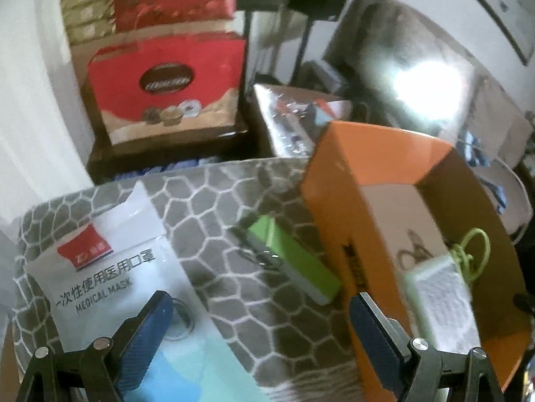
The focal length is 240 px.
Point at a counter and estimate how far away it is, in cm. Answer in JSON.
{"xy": [290, 328], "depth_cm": 19.8}
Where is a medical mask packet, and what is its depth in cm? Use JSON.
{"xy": [139, 289], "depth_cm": 17.1}
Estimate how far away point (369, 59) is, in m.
0.670
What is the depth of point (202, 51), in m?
0.376
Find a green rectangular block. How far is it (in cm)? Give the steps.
Location: (293, 260)
Edge pixels: (253, 223), (335, 297)
Size in pixels = sqrt((335 - 253)^2 + (297 - 223)^2) = 110 px
Real size ≈ 9.8 cm
Depth = focal length * real size / size in pixels = 240 * 9.8 / 110 = 21.4 cm
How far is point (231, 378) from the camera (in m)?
0.158
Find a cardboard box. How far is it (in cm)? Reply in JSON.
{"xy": [344, 227], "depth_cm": 19.2}
